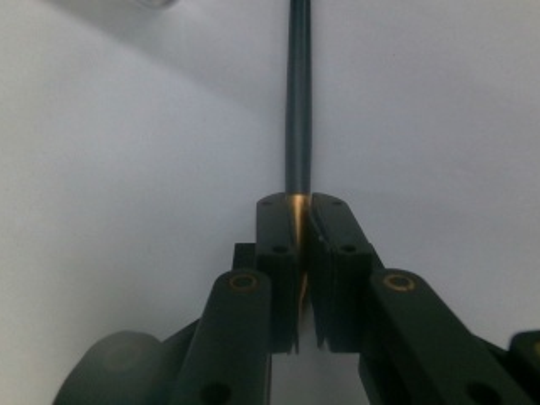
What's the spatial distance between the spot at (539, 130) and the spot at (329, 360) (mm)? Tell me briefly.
Around 96 mm.
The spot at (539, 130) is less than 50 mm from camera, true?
No.
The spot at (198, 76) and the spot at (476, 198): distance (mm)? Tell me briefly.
I'd say 96 mm.
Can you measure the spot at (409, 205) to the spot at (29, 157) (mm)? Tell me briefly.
That's roughly 122 mm.
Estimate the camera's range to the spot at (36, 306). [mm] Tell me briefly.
Depth: 112 mm.
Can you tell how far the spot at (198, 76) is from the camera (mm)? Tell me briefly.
Depth: 119 mm.
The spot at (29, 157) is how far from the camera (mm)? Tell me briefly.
The spot at (29, 157) sits about 118 mm away.
